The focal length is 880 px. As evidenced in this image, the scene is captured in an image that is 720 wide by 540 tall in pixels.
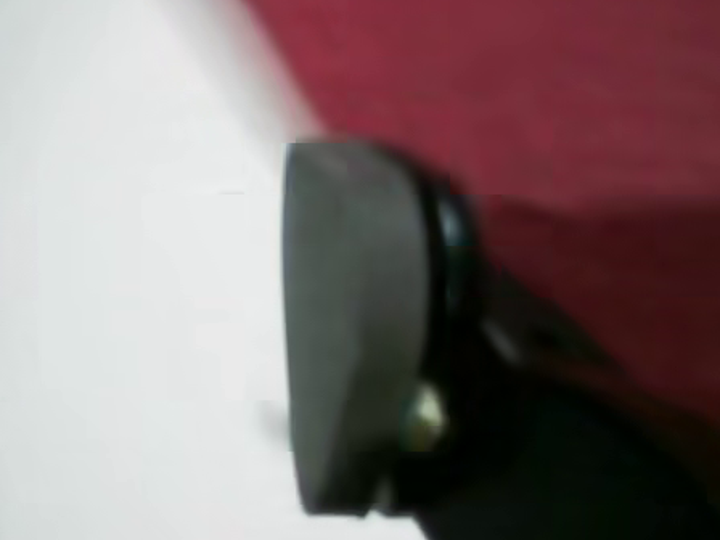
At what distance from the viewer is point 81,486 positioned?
39.6 cm

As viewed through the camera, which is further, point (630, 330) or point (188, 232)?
point (188, 232)

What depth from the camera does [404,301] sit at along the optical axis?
8.7 cm

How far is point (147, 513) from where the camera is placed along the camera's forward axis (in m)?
0.370

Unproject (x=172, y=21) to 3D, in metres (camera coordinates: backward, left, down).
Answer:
(-0.384, 0.084, -0.112)

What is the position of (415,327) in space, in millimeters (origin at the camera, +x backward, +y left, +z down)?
(-88, -5, 5)

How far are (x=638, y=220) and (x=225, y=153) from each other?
0.533 ft

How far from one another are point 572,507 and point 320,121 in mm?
267

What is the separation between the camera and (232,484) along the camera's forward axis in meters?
0.343

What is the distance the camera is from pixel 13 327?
44.0cm

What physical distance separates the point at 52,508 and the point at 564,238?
0.276m

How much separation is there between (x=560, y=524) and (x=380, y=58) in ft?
0.849

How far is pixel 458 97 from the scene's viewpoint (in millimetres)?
301

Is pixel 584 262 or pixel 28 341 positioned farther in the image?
pixel 28 341

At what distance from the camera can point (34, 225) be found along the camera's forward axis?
1.424 feet

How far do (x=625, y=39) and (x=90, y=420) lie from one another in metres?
0.272

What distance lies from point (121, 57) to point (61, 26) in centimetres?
5.8

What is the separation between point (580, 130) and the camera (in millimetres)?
279

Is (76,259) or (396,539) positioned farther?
(76,259)

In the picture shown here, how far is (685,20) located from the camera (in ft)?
0.871

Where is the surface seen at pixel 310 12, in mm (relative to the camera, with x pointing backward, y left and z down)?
(-338, 20, -99)
